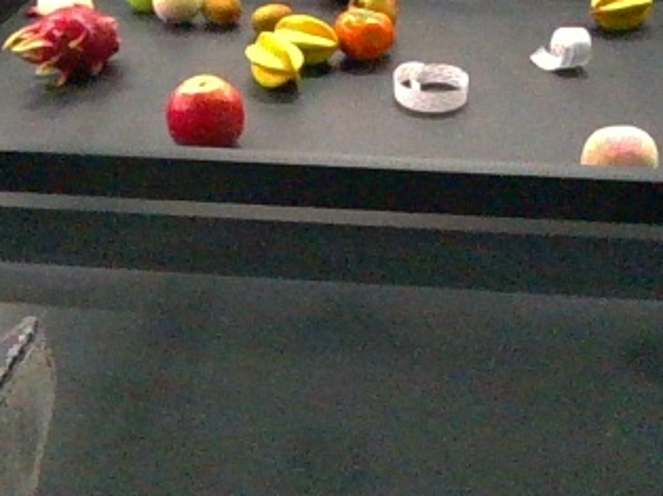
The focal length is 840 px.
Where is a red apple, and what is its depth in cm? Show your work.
Position in the image: (207, 115)
Endpoints: (167, 110), (243, 110)
Size in pixels = 243 − 167 = 76 px
Real size ≈ 9.0 cm
Distance from the camera = focal length × real size ÷ size in pixels = 840 × 9.0 ÷ 76 = 99.5 cm
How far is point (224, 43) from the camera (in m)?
1.28
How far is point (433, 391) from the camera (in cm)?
67.1
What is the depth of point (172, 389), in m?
0.68
